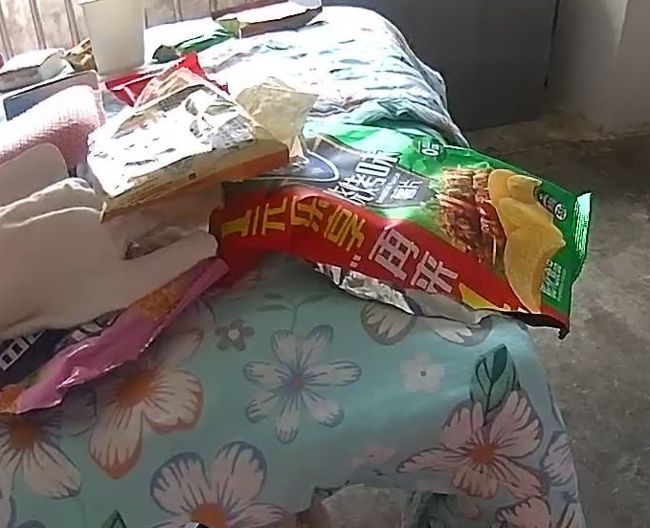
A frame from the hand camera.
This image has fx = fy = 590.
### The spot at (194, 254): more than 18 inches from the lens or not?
no

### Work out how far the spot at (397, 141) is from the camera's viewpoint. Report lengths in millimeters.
About 356 millimeters from the camera.

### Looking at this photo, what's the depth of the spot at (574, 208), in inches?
Maybe 14.2 inches.

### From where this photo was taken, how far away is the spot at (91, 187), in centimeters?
Close to 28.0 centimeters.

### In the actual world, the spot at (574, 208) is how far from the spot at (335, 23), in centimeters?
The distance is about 35.3 centimeters.

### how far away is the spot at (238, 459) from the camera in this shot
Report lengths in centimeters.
About 23.3 centimeters.

